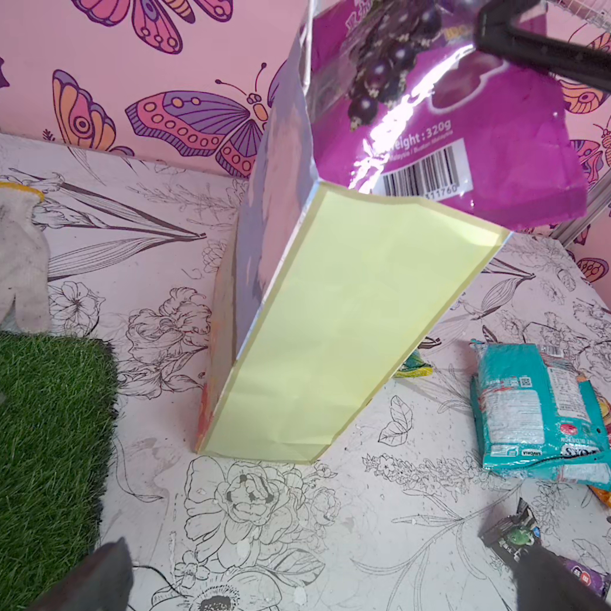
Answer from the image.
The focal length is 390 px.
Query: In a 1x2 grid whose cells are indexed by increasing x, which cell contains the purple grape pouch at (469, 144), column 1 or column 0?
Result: column 1
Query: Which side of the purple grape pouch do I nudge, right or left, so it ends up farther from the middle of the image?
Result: left
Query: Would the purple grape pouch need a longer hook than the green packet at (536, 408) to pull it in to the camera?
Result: no
